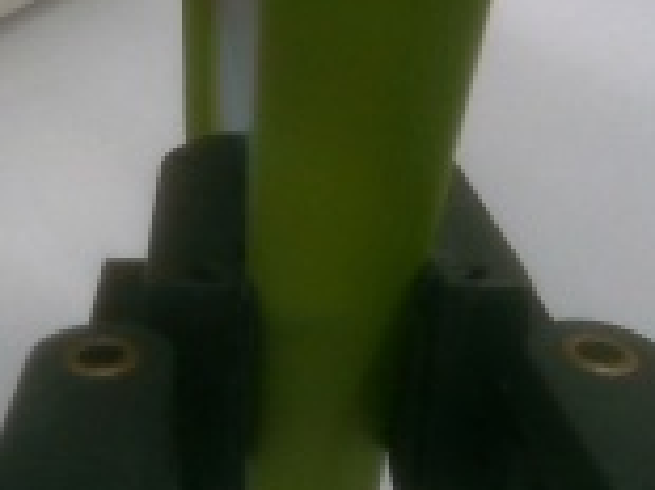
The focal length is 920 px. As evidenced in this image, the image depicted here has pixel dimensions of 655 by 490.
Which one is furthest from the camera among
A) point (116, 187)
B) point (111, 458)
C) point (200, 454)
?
point (116, 187)

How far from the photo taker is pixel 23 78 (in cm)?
26.1

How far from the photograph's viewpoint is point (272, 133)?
7.1 centimetres

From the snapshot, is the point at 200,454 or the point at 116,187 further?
the point at 116,187

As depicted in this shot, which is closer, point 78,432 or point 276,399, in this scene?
point 78,432

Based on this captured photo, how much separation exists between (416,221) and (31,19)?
0.771 feet

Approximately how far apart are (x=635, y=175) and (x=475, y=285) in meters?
0.185

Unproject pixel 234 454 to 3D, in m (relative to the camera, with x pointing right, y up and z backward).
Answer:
(-0.008, -0.018, -0.082)

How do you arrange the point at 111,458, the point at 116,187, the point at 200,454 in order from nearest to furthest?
the point at 111,458, the point at 200,454, the point at 116,187

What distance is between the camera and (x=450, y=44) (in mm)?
67

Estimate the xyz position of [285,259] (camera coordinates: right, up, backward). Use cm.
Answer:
(-0.4, -0.1, -7.8)

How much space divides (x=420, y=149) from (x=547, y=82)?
20.8 cm

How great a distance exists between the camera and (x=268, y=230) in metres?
0.076

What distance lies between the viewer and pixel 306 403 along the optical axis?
0.086 metres

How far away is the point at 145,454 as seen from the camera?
0.061 metres

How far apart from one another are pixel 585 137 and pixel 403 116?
19.7cm

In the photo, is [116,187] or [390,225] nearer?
[390,225]

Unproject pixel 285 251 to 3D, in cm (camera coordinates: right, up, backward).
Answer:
(-0.4, 0.0, -7.7)

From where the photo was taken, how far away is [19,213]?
0.230m

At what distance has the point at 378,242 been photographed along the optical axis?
0.254ft

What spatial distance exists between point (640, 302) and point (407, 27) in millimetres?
173

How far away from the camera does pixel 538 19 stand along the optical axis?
28.7 centimetres
